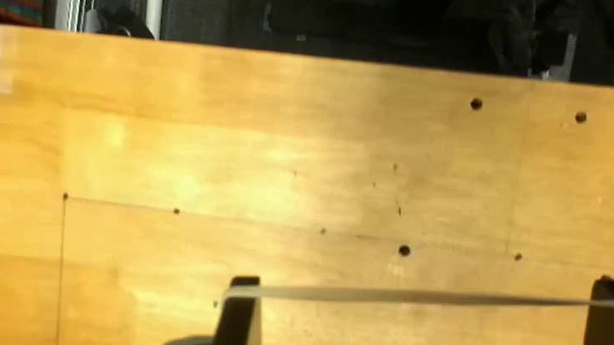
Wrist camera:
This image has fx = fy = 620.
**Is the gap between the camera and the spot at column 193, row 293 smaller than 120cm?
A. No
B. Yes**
B

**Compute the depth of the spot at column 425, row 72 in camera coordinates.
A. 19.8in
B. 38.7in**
A

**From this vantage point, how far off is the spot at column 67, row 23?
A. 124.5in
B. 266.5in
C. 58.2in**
C

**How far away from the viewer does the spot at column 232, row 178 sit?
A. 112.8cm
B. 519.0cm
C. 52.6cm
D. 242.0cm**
C

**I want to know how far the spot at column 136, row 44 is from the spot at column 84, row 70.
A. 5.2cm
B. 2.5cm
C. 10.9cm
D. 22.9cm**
A

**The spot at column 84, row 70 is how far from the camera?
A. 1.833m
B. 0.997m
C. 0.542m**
C

